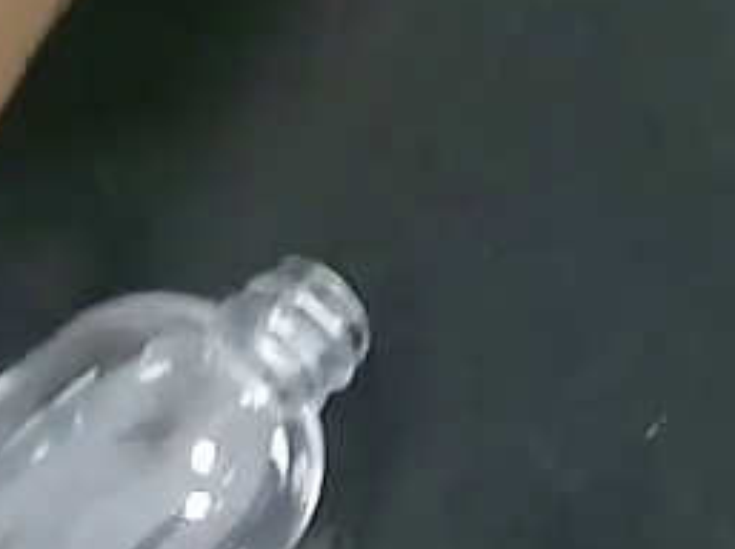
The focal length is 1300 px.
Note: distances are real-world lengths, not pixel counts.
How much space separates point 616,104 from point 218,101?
6.6cm

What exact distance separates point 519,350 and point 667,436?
27mm

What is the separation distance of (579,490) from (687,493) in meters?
0.018

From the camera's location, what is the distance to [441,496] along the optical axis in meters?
0.193

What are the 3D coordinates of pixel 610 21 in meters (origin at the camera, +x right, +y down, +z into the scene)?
(0.042, -0.044, 0.224)

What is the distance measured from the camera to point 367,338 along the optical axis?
19.7cm

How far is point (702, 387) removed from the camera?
0.672ft

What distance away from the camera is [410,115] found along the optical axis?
21.3 cm

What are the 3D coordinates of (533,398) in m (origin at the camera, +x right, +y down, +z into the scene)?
(0.026, 0.019, 0.200)

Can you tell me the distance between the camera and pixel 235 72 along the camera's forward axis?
0.693 feet

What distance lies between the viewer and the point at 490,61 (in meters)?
0.218

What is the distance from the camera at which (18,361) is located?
190 millimetres

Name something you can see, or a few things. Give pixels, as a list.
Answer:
- bottle (52, 524)

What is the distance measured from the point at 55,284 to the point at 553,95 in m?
0.086

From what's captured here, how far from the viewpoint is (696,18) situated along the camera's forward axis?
227 mm
